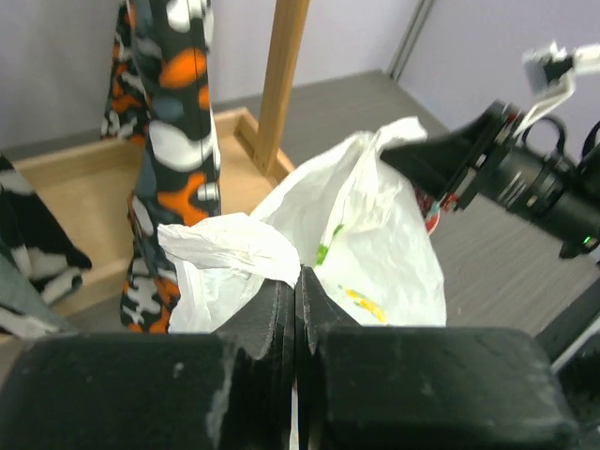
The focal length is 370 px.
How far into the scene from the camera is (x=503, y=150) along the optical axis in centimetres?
30.2

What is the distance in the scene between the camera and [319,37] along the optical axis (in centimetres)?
78.9

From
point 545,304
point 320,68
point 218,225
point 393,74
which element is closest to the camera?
point 218,225

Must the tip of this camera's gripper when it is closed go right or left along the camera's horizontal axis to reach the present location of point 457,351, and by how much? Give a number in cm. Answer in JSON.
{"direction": "right", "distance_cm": 1.8}

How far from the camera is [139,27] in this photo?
7.79 inches

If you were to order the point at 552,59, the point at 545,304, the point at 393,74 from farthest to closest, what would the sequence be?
the point at 393,74, the point at 545,304, the point at 552,59

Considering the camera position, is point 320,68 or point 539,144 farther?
point 320,68

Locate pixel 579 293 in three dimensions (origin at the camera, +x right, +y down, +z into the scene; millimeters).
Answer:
(507, 122, 661)

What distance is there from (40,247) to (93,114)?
1.106 ft

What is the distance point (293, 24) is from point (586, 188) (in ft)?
1.165

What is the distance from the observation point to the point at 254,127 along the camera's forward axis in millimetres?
663

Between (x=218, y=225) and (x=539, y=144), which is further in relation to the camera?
(x=539, y=144)

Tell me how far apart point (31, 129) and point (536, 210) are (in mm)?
719

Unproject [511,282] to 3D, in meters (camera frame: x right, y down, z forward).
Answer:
(0.370, 0.098, 0.642)

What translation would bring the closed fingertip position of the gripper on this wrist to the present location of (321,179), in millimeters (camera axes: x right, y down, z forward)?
(20, -58, 158)

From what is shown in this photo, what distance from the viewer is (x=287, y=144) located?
2.399 feet

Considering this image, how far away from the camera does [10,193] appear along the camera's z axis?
31.9 cm

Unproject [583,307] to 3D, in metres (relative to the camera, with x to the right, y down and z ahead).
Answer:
(0.501, 0.143, 0.645)

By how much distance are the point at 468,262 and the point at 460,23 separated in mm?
555

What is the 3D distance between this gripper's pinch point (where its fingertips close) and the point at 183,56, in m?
0.130

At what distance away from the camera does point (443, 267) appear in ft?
2.064

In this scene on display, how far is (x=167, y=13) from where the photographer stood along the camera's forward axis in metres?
0.181

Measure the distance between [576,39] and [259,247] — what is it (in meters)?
0.827

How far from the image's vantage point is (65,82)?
570 millimetres

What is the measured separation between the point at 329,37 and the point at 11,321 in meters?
0.765

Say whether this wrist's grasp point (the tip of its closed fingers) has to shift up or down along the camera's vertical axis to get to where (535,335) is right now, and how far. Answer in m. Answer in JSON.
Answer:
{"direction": "down", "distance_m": 0.157}

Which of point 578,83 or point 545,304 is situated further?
point 578,83
